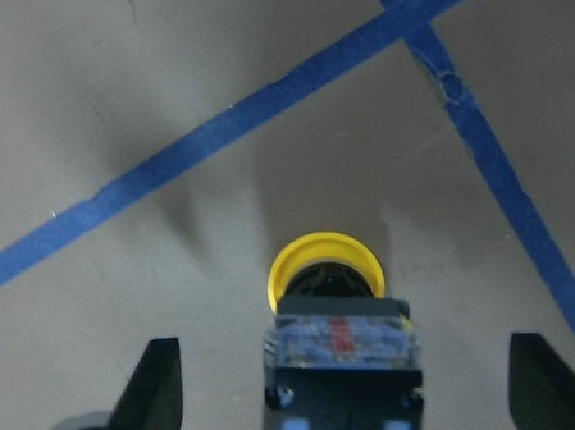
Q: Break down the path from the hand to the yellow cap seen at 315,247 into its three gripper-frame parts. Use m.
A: left 0.006 m / up 0.018 m / forward 0.037 m
